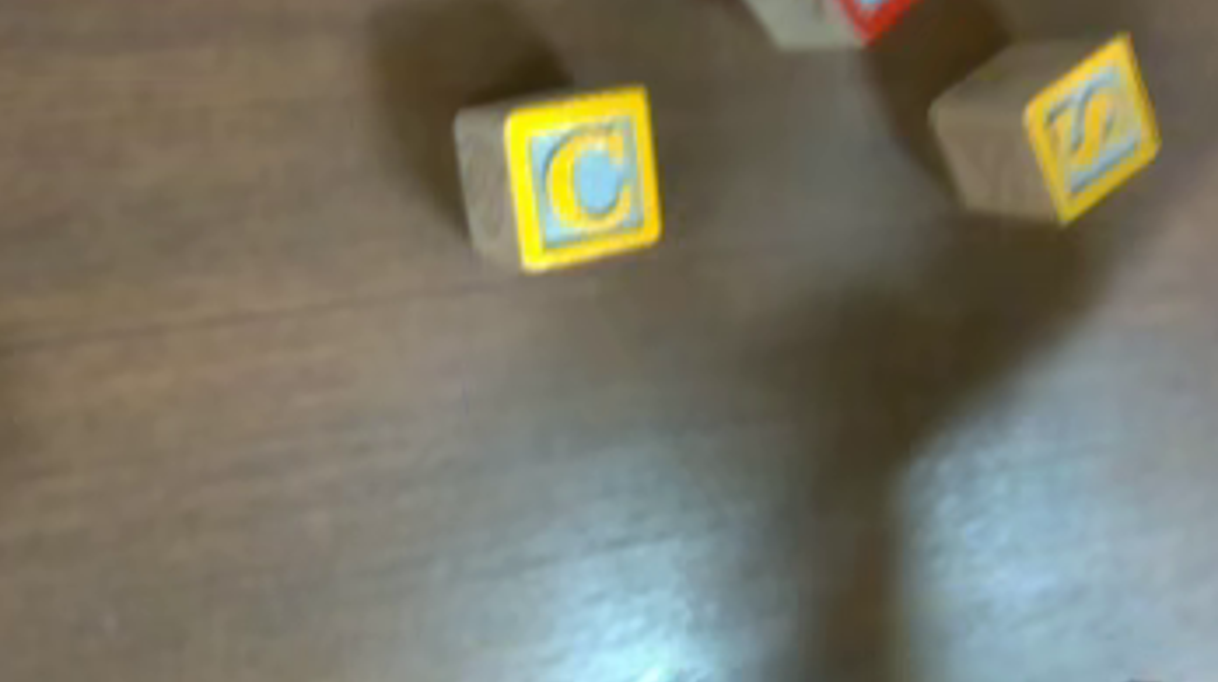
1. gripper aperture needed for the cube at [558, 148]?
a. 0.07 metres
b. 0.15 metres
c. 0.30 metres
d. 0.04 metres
d. 0.04 metres
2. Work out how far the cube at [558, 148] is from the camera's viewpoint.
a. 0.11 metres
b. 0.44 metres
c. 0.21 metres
c. 0.21 metres
